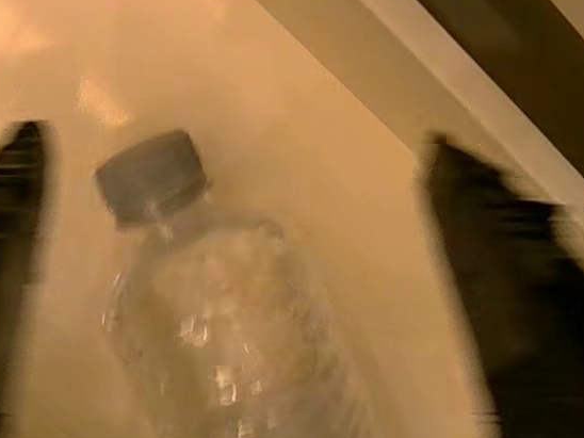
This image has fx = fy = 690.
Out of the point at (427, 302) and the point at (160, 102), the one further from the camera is the point at (427, 302).
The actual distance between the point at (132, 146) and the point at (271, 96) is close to 53 mm.
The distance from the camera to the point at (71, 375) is 245 mm.
